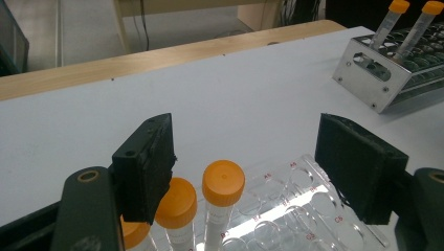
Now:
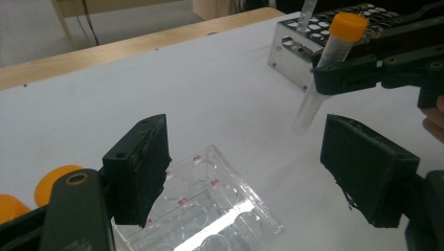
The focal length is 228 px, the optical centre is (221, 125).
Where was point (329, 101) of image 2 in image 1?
[399, 121]
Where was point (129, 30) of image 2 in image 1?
[175, 32]
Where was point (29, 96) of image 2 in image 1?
[117, 89]
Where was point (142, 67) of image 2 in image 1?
[212, 71]
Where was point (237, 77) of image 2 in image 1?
[302, 89]
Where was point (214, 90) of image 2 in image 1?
[281, 99]
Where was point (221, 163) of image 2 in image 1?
[316, 172]
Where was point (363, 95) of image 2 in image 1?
[438, 119]
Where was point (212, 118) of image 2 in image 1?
[281, 126]
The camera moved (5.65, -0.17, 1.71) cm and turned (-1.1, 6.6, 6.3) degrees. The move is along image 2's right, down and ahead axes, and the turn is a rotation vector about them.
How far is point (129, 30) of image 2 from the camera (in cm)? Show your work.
Same point in image 1: (175, 32)
Lens distortion: small
With the camera's turn undone = (175, 32) rotated by (1.1, -6.6, -6.3) degrees = (136, 31)
Shift in x = 136 − 129 = 7 px, too small to triangulate
Depth ≈ 191.0 cm
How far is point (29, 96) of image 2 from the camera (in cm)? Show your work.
Same point in image 1: (117, 89)
Lens distortion: small
With the camera's turn undone = (117, 89) rotated by (1.1, -6.6, -6.3) degrees = (79, 96)
Shift in x = 79 − 29 = 50 px
Pixels from centre = 79 − 221 = -142 px
Depth = (focal length × move right − pixels from centre × move ahead) ÷ shift = (228 × 5.65 − (-142) × 1.71) ÷ 50 = (1288.2 − (-242.82)) ÷ 50 = 1531.02 ÷ 50 = 30.6 cm
